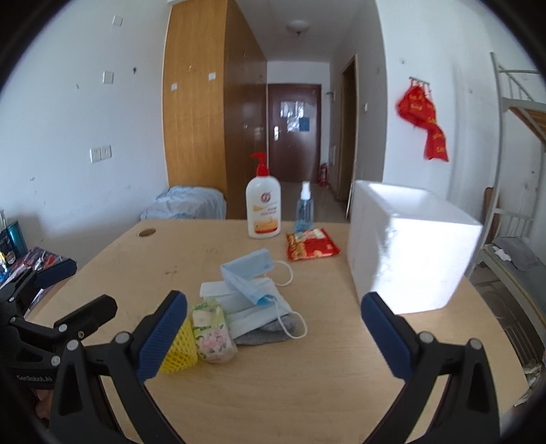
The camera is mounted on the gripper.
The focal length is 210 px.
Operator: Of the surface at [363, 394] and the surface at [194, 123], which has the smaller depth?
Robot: the surface at [363, 394]
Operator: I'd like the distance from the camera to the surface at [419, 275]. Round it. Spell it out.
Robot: nine inches
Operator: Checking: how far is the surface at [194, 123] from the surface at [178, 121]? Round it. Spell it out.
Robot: six inches
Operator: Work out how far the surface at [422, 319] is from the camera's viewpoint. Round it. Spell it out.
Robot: ten inches
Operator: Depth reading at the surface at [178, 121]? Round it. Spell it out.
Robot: fifty-eight inches
